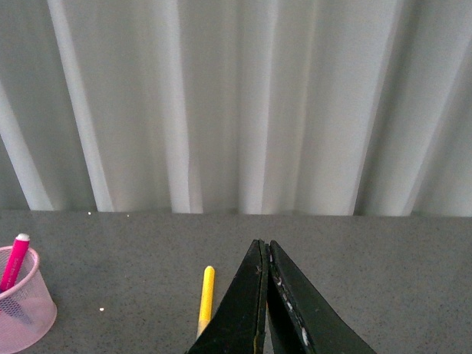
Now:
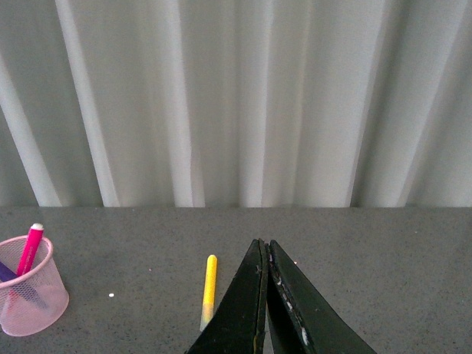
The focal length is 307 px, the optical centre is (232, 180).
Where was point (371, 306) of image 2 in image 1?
[377, 325]
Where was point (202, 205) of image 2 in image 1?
[200, 211]
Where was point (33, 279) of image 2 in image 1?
[17, 293]
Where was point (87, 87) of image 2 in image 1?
[80, 87]
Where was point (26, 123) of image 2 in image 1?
[16, 123]
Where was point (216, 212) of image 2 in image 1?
[214, 218]
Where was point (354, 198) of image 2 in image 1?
[358, 206]
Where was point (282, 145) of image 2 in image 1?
[284, 150]
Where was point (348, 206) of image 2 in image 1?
[351, 214]
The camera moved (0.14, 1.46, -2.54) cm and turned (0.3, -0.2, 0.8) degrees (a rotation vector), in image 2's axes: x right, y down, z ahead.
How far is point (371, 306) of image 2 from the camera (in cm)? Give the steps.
Same point in image 1: (377, 325)
Lens distortion: small
With the camera's turn undone = (377, 325) rotated by (-0.3, 0.2, -0.8) degrees = (381, 325)
Parallax in y = 325 - 306 = 19 px
Pixels from centre = 325 - 180 = 145 px
Depth = (focal length × move down - pixels from centre × move ahead) / parallax = (307 × 1.46 - 145 × (-2.54)) / 19 = (448.22 - (-368.3)) / 19 = 816.52 / 19 = 43.0 cm
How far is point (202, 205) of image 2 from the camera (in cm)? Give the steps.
Same point in image 1: (200, 211)
Lens distortion: small
With the camera's turn undone = (200, 211) rotated by (-0.3, 0.2, -0.8) degrees = (202, 213)
Parallax in y = 213 - 205 = 8 px, too small to triangulate
Estimated depth ≈ 66.7 cm
